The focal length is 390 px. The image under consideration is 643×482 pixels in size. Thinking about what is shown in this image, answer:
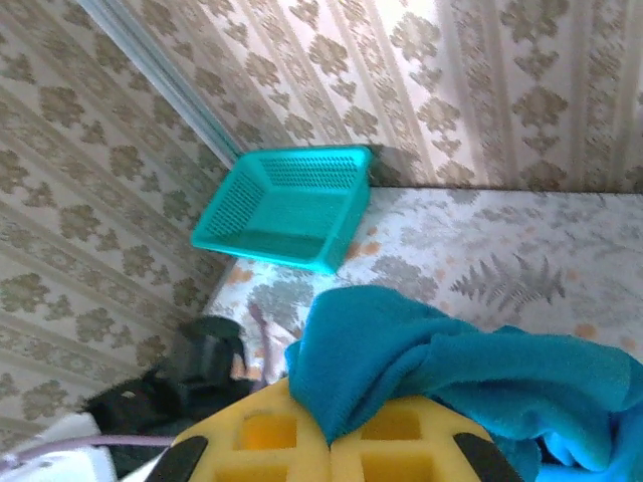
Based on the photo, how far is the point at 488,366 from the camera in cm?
8.1

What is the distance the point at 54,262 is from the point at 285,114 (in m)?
0.486

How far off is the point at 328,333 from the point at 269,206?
2.810 feet

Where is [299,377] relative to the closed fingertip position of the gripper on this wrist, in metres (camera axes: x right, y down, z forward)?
(-0.006, -0.009, -0.016)

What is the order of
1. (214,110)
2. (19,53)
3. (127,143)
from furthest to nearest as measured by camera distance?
(214,110), (127,143), (19,53)

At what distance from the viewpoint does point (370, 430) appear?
70 millimetres

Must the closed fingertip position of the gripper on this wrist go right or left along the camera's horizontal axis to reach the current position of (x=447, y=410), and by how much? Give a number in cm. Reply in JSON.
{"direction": "right", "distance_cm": 2.1}

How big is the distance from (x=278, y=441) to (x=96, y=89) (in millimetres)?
789

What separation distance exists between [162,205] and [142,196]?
0.048 metres

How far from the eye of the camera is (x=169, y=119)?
804mm

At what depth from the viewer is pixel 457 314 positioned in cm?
58.9

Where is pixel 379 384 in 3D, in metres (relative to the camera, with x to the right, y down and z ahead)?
(0.010, 0.027, 0.073)

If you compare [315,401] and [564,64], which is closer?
[315,401]

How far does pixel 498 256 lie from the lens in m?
0.610

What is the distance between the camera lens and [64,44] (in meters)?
0.638

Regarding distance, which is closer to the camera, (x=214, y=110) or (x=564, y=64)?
(x=564, y=64)

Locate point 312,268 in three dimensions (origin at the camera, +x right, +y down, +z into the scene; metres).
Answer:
(-0.020, 0.049, 0.687)

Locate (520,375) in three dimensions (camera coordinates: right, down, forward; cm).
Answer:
(4.3, 2.9, 8.5)

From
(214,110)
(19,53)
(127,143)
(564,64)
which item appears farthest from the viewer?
(214,110)

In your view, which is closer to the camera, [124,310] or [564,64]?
[564,64]

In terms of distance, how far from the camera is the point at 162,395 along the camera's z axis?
416mm

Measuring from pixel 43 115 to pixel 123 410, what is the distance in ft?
1.679

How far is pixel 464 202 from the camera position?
694 mm

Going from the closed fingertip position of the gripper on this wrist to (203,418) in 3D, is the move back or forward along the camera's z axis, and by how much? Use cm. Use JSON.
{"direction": "forward", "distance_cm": 31.9}

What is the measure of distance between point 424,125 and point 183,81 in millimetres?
489

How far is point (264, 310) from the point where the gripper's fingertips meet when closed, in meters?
0.689

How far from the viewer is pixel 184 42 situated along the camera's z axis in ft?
2.294
